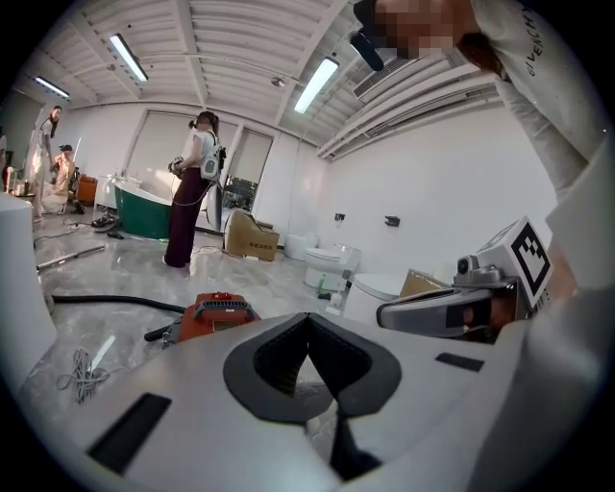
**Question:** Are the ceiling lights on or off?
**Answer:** The ceiling lights are on.

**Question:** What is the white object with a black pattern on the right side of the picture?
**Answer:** It is a block with a black-and-white square marker printed on it.

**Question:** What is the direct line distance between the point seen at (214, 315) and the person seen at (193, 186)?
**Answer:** Around 1.26 meters

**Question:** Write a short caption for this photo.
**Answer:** Gripper's view of a busy bathroom showroom

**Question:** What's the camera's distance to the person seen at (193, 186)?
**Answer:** Around 1.03 meters

